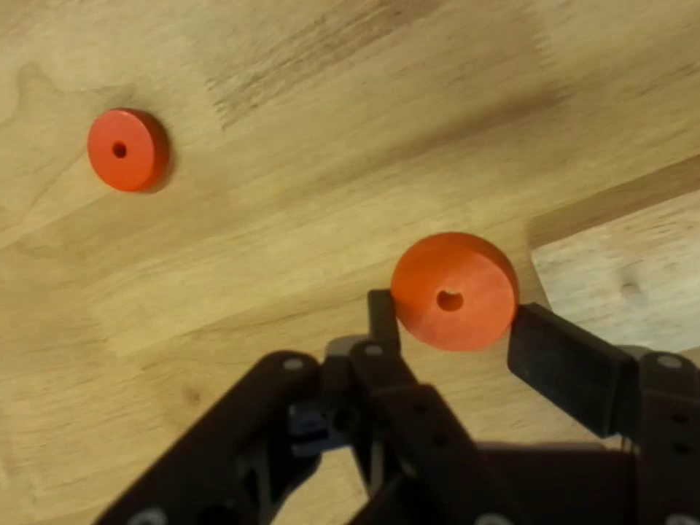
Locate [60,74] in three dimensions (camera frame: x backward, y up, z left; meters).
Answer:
(-0.254, 0.088, 0.136)

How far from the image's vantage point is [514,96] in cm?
20.0

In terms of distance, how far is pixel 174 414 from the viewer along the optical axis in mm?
280

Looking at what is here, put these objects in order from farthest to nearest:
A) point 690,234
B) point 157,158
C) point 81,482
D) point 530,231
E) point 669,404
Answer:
point 81,482, point 157,158, point 530,231, point 690,234, point 669,404

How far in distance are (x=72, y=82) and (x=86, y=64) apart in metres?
0.01

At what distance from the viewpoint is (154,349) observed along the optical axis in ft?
0.90

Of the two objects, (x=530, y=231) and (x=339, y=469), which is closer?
(x=530, y=231)

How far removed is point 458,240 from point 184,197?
5.84 inches

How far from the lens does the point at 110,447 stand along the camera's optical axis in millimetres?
298

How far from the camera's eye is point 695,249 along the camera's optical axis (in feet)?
0.60

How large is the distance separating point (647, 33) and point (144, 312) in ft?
0.81

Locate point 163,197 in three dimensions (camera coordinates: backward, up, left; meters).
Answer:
(-0.253, 0.031, 0.088)

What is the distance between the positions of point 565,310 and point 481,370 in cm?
4.6

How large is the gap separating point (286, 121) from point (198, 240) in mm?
71

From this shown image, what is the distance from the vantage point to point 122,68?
0.802 feet

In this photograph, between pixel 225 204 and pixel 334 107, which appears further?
pixel 225 204

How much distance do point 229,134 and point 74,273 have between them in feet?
0.38

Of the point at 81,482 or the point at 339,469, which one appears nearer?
the point at 339,469

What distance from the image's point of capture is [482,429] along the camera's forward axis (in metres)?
0.23

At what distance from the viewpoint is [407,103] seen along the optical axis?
0.21 meters

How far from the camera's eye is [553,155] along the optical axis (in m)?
0.20

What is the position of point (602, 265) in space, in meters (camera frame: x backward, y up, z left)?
(-0.193, -0.001, -0.092)

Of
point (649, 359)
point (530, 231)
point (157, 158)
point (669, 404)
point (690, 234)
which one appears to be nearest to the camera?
point (669, 404)
